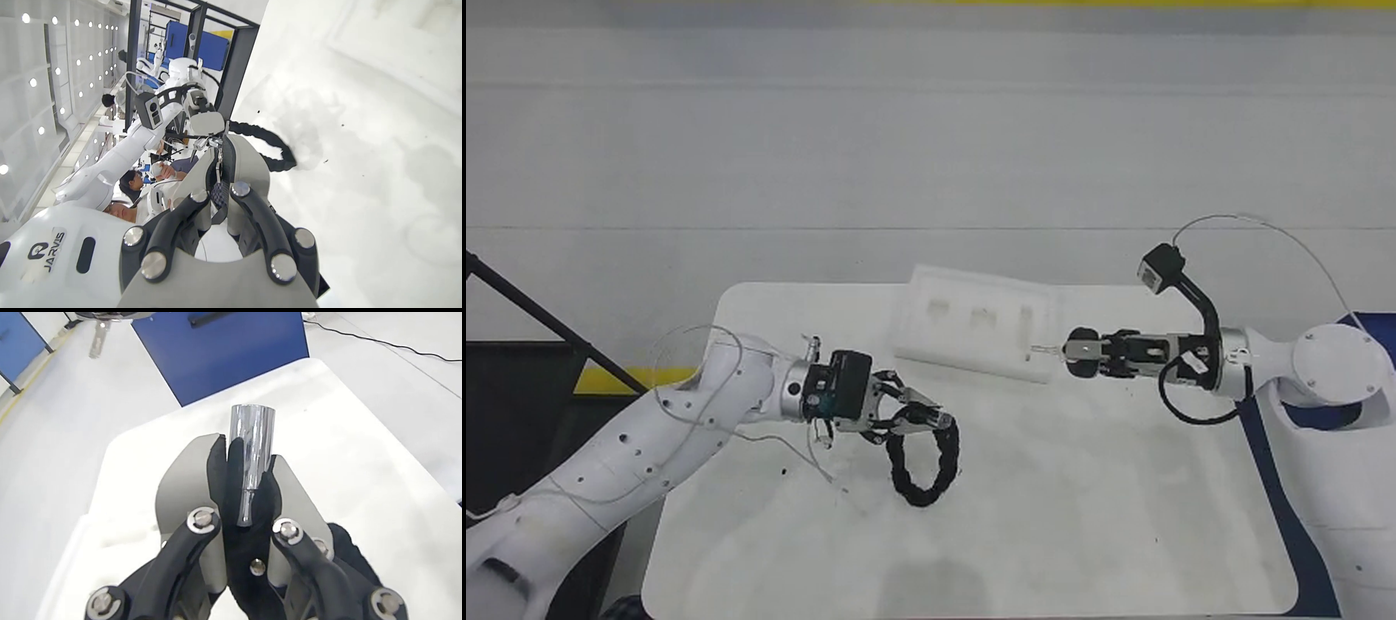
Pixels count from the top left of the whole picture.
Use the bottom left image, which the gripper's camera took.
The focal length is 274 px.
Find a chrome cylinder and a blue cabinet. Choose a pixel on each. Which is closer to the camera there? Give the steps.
Chrome cylinder: at (253, 438), depth ~ 11.0 cm
Blue cabinet: at (224, 323), depth ~ 67.4 cm
Depths: 11.0 < 67.4
Closer: chrome cylinder
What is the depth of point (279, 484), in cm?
10.7
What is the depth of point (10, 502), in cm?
185.5
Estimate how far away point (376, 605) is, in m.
0.072
